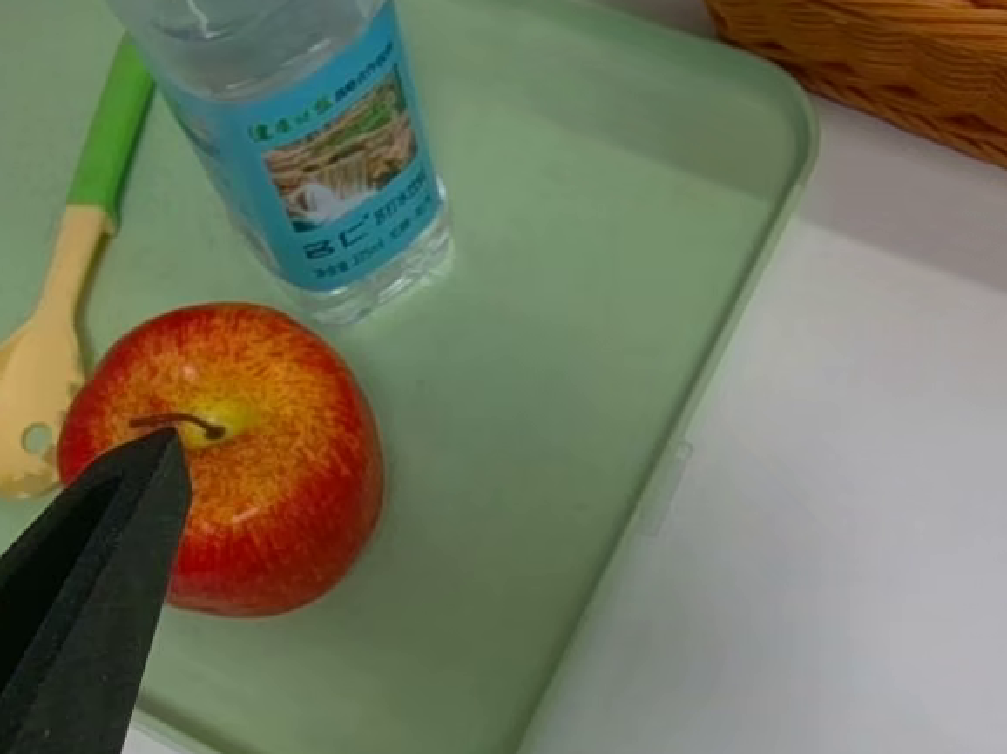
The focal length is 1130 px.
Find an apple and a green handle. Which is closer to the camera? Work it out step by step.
Apple: at (222, 371), depth ≈ 27.2 cm
Green handle: at (105, 162), depth ≈ 36.4 cm
Comparison: 27.2 < 36.4
Answer: apple
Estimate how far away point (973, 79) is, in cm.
31.1
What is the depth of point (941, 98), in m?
0.332
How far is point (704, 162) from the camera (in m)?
0.361
